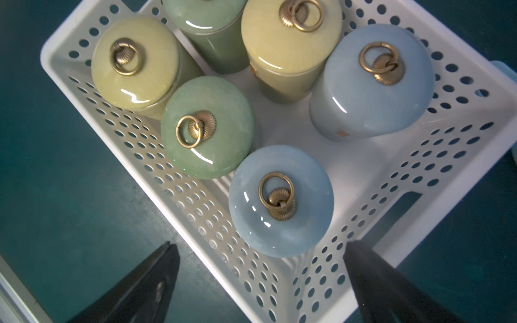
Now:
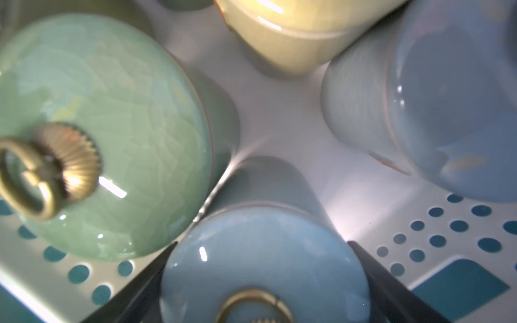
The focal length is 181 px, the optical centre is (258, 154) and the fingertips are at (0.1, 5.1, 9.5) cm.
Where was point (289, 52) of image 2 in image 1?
[288, 85]
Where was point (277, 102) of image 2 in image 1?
[284, 117]
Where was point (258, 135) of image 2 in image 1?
[274, 137]
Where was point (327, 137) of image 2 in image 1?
[317, 136]
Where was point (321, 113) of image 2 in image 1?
[310, 120]
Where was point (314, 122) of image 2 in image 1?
[307, 127]
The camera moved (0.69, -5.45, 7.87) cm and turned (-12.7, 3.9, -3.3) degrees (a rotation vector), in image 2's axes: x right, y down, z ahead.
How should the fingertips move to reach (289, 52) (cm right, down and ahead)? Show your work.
Match in image 1: (288, 85)
Lens distortion: small, but non-square pixels can throw off triangulation
Estimated depth ≈ 7.6 cm
Right of the camera ≈ 1.3 cm
Down from the camera ≈ -4.0 cm
Offset = (right, down, depth) − fingertips = (1.3, -4.0, 7.6) − (0.1, 5.1, 9.5) = (1.2, -9.1, -1.9) cm
Is that point where the fingertips would close? no
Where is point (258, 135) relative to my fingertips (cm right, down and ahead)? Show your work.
Match in image 1: (274, 137)
Lens distortion: small
Corrected for the turn = (274, 137) rotated by (12.7, -3.9, 3.3) degrees = (264, 96)
Parallax in y = 96 − 135 = -39 px
Pixels from centre = 96 − 154 = -58 px
Depth = (focal length × move down − pixels from centre × move ahead) / parallax = (181 × (-5.45) − (-58) × 7.87) / (-39) = (-986.45 − (-456.46)) / (-39) = -529.99 / (-39) = 13.6 cm
Right of the camera = (x − centre x) × depth / focal length = (258 − 258) × 13.6 / 181 = 0.0 cm
Down from the camera = (y − centre y) × depth / focal length = (135 − 154) × 13.6 / 181 = -1.4 cm
Offset = (right, down, depth) − fingertips = (0.0, -1.4, 13.6) − (0.1, 5.1, 9.5) = (-0.1, -6.5, 4.1) cm
Is that point where the fingertips would close? no
